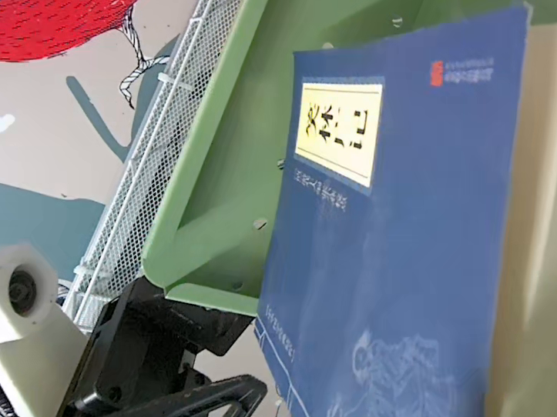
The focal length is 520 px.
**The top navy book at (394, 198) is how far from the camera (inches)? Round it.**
~5 in

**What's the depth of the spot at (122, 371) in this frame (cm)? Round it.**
~32 cm

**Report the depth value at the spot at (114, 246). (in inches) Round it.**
~26 in

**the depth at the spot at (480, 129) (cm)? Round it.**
~10 cm

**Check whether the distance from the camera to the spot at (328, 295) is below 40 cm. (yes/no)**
yes

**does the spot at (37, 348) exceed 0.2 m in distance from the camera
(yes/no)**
yes

